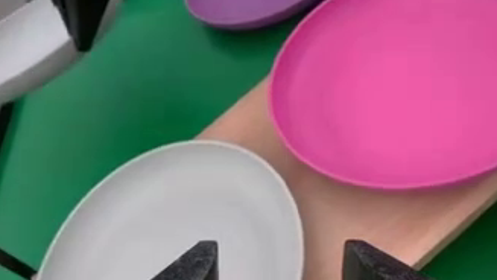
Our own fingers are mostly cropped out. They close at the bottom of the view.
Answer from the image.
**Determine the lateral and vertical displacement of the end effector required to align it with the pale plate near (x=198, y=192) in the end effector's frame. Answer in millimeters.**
42 mm to the left, 73 mm down

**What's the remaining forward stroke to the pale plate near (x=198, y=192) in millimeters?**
239 mm

